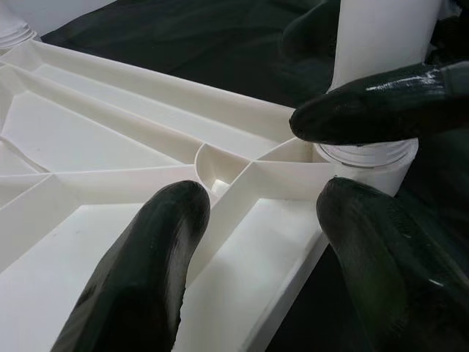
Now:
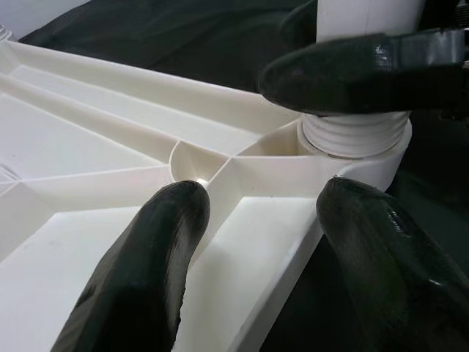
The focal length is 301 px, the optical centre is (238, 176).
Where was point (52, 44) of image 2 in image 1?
[68, 47]
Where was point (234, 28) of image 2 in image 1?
[244, 43]
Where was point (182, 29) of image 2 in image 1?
[194, 40]
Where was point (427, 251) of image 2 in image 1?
on the gripper
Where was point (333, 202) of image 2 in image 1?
on the gripper
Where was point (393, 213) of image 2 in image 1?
on the gripper
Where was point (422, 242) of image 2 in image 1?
on the gripper
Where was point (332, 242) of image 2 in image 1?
on the gripper
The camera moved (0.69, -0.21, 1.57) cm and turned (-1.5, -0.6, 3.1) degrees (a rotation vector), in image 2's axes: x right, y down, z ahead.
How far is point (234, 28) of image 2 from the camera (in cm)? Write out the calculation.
Match in image 1: (244, 43)
Lens distortion: small
Without the rotation = (244, 43) rotated by (1.5, 0.6, -3.1) degrees = (240, 33)
Disparity in x = 240 - 234 = 6 px, too small to triangulate
Depth by eye ≈ 33.7 cm
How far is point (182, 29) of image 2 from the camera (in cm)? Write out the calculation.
Match in image 1: (194, 40)
Lens distortion: small
Without the rotation = (194, 40) rotated by (1.5, 0.6, -3.1) degrees = (189, 33)
Disparity in x = 189 - 182 = 7 px, too small to triangulate
Depth by eye ≈ 36.4 cm
